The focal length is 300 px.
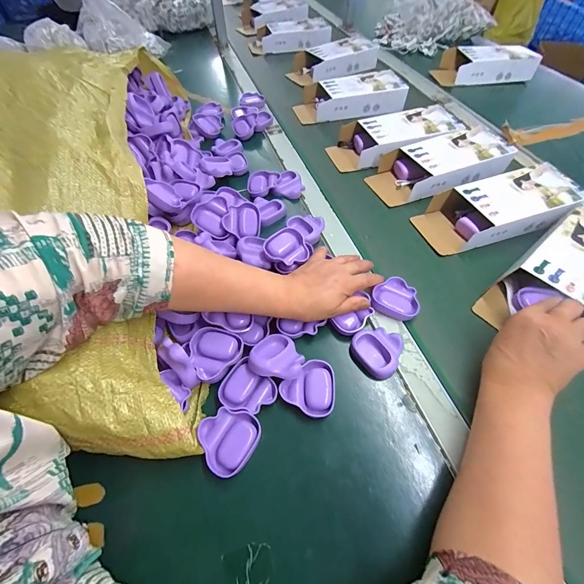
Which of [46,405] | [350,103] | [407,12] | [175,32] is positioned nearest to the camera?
[46,405]

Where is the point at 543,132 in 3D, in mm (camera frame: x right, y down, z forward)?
(531, -336, 637)

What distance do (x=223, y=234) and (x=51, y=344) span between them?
271 millimetres

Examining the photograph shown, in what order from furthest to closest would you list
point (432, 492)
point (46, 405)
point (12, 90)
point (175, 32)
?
point (175, 32) > point (12, 90) > point (432, 492) > point (46, 405)

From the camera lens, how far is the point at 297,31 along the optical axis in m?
0.906

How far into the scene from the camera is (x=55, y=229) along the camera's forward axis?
252mm

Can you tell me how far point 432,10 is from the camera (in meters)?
0.885

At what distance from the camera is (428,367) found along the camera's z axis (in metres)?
0.370

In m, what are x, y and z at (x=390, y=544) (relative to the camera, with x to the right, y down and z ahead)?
(0.090, 0.230, 0.276)

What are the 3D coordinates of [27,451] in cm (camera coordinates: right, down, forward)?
(-20.5, 12.4, 23.5)

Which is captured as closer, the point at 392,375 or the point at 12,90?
the point at 392,375

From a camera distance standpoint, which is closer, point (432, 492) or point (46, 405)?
point (46, 405)

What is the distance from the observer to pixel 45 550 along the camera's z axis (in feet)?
0.691

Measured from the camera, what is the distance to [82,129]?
0.423 m

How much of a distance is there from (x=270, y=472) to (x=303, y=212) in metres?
0.401

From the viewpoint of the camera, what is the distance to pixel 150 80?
0.644 m

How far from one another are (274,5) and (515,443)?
4.480 feet

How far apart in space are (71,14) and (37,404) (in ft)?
5.663

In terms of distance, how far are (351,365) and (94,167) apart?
418 mm

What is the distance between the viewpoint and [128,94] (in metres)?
0.526

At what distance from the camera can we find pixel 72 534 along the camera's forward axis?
24.4 cm

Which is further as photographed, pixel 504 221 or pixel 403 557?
pixel 504 221

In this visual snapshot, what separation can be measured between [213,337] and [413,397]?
249 millimetres
